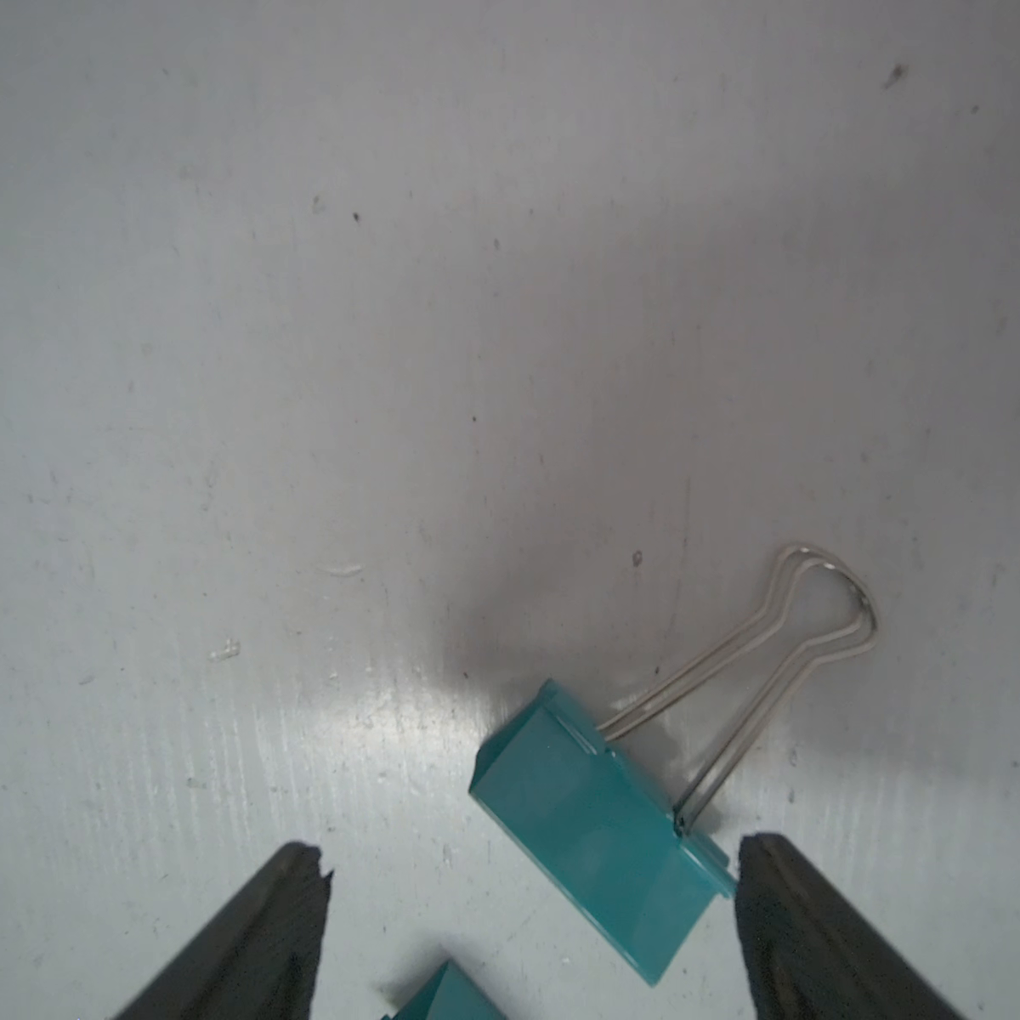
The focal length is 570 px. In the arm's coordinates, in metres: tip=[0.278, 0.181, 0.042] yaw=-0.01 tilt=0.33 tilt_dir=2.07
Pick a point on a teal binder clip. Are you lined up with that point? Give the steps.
Teal binder clip: at (568, 795)
Spot straight below the gripper: (511, 797)
Gap right in the picture ≈ 0.010 m
Gap up in the picture ≈ -0.001 m
Picture right, in the arm's axes = (cos(yaw), sin(yaw)) = (cos(-0.01), sin(-0.01)) = (1.000, -0.010)
Picture up, in the arm's axes = (-sin(yaw), cos(yaw)) = (0.010, 1.000)
Move = gap right × picture right + gap up × picture up = 0.010 × (1.000, -0.010) + (-0.001) × (0.010, 1.000) = (0.010, -0.001) m
Target = tip + move = (0.278, 0.181) + (0.010, -0.001) = (0.288, 0.180) m
Distance to move = √(0.010² + (-0.001)²) = 0.010 m
Lined up (within 0.02 m)? 0.010 < 0.02, so yes
